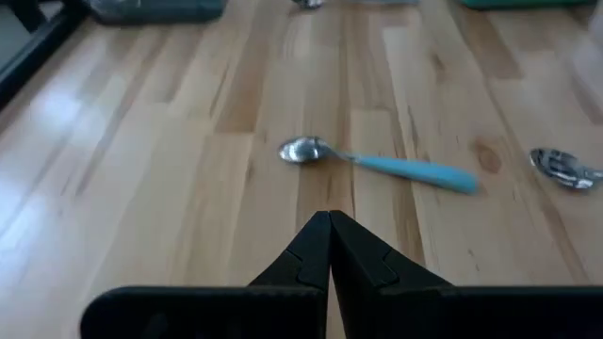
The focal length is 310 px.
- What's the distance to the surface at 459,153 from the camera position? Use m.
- 0.250 m from the camera.
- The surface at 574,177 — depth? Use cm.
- It's roughly 22.4 cm from the lens.
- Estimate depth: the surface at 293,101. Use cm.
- The depth is 30.0 cm.
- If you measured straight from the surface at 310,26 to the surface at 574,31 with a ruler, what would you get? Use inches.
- Straight line: 11.8 in.
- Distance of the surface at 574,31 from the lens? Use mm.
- Depth: 340 mm.
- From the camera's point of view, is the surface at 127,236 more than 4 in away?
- Yes
